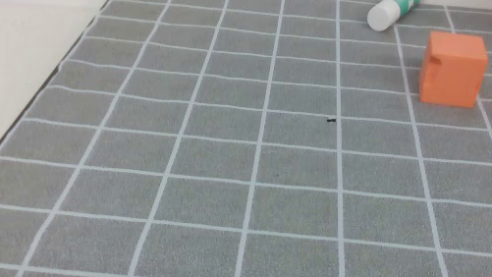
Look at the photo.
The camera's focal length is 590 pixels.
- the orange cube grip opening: 4.0 cm.
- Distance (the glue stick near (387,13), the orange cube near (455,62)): 12.6 cm.
